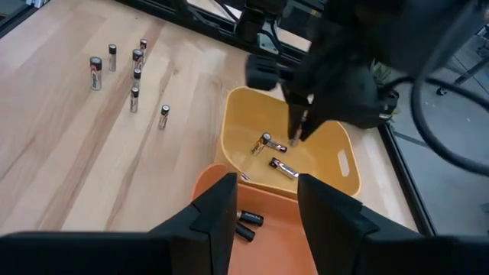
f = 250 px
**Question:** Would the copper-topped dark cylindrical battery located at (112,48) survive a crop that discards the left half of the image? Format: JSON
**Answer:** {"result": "no"}

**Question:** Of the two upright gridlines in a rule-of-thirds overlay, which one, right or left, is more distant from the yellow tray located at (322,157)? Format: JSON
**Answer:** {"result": "left"}

